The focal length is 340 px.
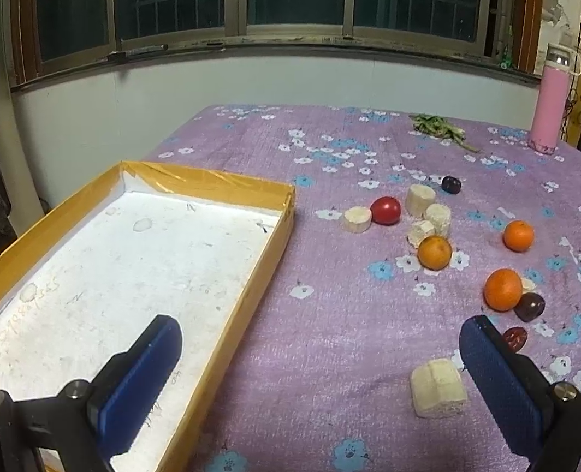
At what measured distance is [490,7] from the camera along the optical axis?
3.528ft

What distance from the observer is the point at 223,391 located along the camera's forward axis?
7.76 inches

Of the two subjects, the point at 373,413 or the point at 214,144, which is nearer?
the point at 373,413

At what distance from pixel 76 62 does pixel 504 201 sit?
1870 mm

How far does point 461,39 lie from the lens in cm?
117.9

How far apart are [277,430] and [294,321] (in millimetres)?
88

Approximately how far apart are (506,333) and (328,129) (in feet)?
1.52

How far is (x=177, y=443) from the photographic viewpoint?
134 mm

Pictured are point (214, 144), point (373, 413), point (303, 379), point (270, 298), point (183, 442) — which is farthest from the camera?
point (214, 144)

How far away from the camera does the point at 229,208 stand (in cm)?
36.5

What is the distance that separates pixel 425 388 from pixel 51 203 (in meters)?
2.26

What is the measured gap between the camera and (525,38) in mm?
974

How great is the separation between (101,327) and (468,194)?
43.7cm

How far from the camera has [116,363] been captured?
81 mm

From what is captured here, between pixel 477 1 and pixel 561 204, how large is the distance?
128.2 cm

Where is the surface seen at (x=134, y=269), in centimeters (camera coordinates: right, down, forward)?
(-14.3, 3.1, 28.3)

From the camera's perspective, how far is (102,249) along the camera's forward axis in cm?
30.1

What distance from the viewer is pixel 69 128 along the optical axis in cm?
142.7

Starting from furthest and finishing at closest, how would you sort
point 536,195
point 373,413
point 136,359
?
point 536,195, point 373,413, point 136,359

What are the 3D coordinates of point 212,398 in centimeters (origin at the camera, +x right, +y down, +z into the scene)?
(-4.7, 9.4, 17.6)

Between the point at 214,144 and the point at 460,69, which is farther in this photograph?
the point at 460,69

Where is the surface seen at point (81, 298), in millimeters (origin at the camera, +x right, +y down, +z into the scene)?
(-182, 56, 248)

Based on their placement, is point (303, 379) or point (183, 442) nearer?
point (183, 442)
